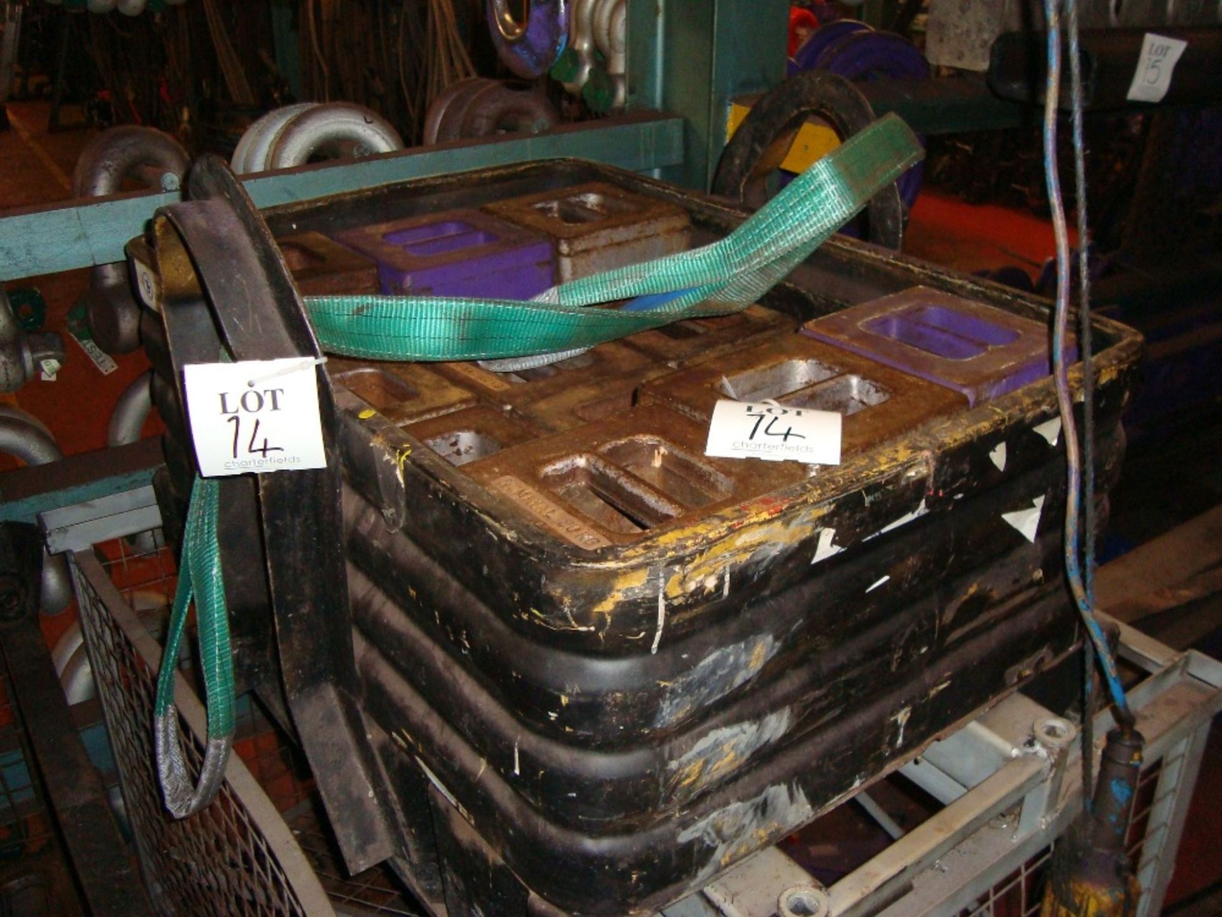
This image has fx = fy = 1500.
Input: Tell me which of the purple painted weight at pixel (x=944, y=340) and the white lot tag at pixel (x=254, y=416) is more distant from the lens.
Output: The purple painted weight is deeper.
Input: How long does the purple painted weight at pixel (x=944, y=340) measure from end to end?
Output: around 23.3 cm
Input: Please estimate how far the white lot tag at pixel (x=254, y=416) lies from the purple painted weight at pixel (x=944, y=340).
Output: Around 59.3 cm, point to point.
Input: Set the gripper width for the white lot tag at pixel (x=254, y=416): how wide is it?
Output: Roughly 9.7 cm.
